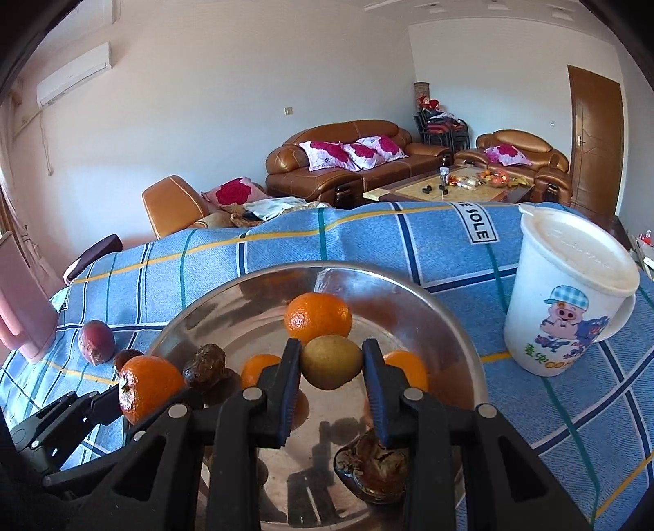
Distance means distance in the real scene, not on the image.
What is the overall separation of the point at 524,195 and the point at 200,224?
6.654ft

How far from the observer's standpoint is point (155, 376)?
0.10 meters

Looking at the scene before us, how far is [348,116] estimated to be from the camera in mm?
2675

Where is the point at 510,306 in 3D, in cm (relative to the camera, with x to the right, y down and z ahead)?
(13.6, 1.9, 15.3)

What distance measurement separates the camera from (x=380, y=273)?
195 millimetres

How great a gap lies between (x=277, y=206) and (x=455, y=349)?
1.37 m

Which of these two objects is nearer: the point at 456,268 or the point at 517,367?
the point at 517,367

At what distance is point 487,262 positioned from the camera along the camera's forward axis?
0.20m

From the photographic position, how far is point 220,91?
68.31 inches

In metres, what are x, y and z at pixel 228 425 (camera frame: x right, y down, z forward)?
(-0.030, 0.042, 0.060)

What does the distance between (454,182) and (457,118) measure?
2.68 m

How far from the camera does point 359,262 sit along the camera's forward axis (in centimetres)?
21.3

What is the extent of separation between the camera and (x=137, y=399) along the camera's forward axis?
8.9 cm

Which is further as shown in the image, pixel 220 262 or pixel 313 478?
pixel 220 262

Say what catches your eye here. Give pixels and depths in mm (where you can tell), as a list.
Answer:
- bowl (408, 286): 179 mm
- white lidded mug (570, 292)
- small yellow-green fruit (332, 361): 104 mm

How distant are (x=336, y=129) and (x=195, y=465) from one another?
2968 millimetres

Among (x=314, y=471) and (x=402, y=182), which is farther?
(x=402, y=182)

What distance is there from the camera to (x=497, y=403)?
124mm
